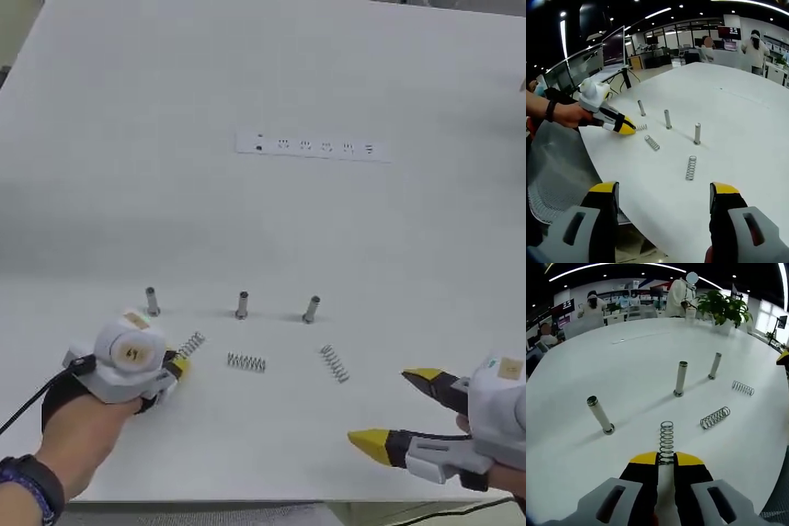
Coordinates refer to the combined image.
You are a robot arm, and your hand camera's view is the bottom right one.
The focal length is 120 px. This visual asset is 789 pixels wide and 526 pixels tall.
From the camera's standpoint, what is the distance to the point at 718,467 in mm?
102

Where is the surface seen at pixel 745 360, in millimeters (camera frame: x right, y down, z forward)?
(324, -134, 328)

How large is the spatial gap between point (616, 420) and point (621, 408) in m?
0.021

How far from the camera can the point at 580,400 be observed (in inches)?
7.08

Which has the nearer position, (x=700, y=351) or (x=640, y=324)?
(x=700, y=351)

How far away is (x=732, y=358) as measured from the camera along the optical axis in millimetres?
324

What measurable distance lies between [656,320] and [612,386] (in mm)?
902

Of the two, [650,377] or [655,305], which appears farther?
[655,305]

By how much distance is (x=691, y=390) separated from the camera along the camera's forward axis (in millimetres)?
197

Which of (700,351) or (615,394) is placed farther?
(700,351)

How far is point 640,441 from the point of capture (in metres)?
0.131

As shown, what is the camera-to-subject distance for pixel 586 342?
1.497 ft

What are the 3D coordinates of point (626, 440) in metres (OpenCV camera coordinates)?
(-0.039, 0.056, 0.132)

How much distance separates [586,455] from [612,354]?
27.9 centimetres

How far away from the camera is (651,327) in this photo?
586mm

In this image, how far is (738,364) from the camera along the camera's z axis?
0.956 feet

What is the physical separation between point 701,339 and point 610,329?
57.0 cm
